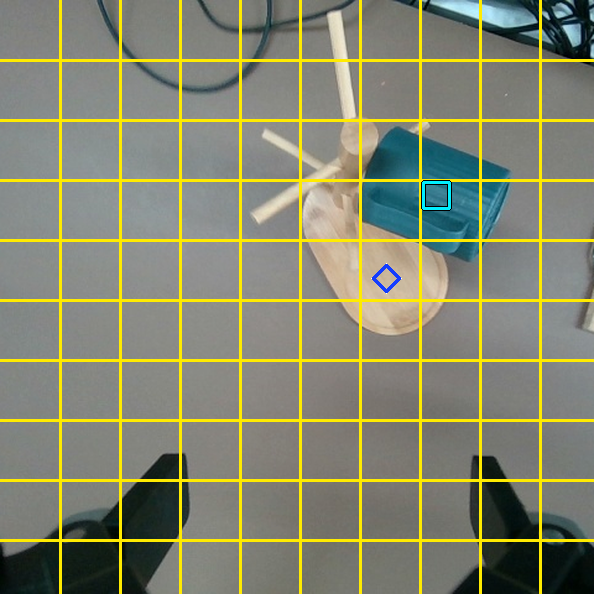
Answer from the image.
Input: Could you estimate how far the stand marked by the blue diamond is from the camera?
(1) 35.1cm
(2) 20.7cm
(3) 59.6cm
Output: 3
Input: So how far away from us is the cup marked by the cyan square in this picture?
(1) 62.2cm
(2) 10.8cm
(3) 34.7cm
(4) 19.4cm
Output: 3
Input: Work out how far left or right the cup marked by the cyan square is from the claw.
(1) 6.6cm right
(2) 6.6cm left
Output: 1
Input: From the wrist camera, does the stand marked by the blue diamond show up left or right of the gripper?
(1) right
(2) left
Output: 1
